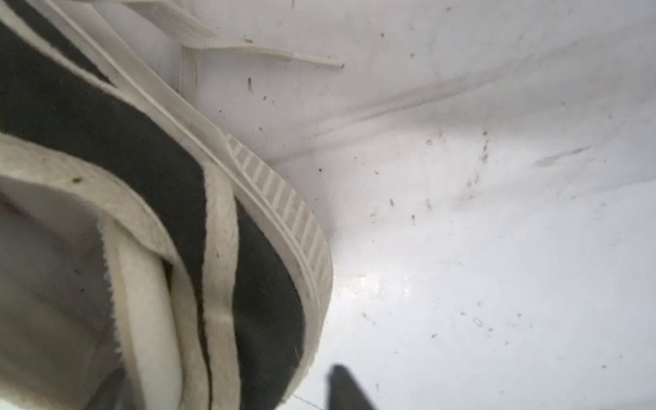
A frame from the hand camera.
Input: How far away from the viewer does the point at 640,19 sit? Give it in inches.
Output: About 6.0 in.
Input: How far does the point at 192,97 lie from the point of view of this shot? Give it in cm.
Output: About 14.8 cm.
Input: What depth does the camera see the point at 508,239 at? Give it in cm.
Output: About 17.4 cm.
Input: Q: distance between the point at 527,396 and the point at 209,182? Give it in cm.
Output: About 15.4 cm.
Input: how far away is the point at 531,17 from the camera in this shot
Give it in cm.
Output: About 14.9 cm.
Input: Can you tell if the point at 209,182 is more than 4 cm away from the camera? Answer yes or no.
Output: Yes.
